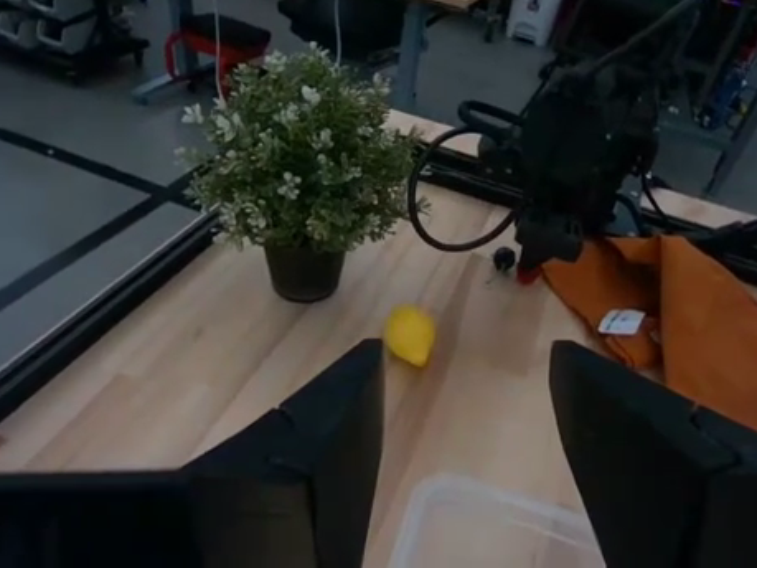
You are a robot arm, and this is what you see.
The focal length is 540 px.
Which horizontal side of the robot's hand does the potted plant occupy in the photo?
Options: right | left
left

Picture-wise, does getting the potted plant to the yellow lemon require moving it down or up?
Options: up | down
down

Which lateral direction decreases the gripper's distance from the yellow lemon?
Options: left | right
left

